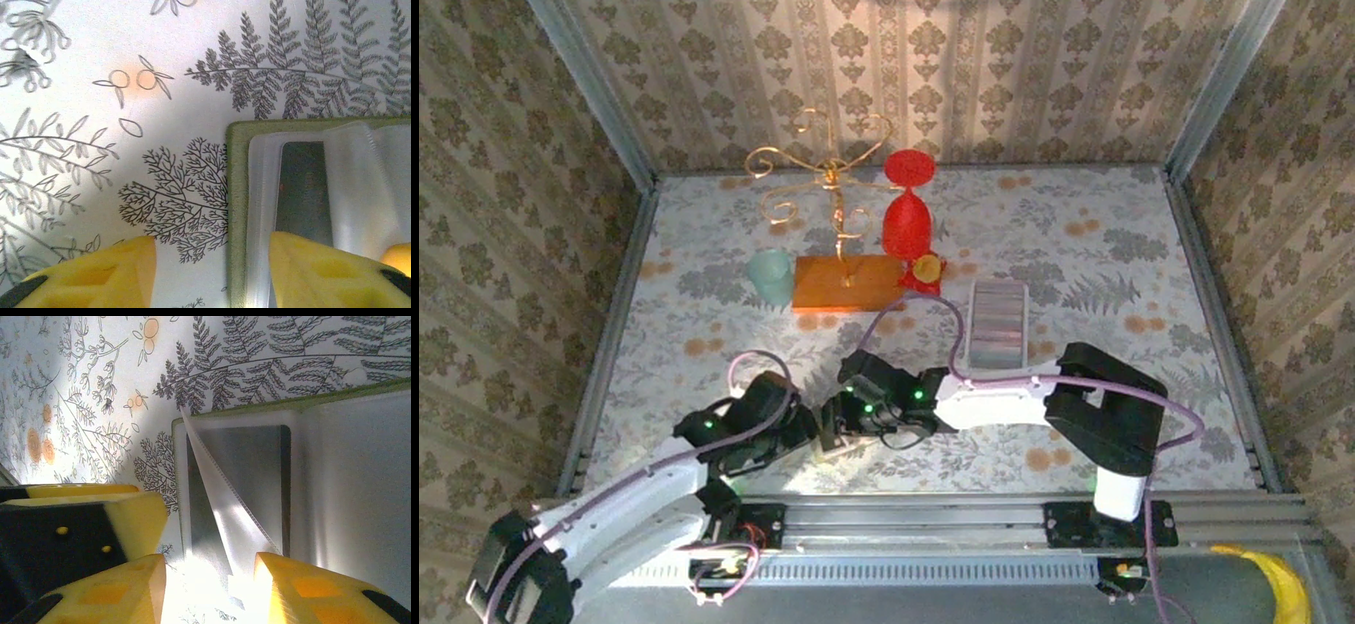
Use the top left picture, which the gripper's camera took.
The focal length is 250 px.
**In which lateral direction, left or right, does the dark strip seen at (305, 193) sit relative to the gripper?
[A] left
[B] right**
B

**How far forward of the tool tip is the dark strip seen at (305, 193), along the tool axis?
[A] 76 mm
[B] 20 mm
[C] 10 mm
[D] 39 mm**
B

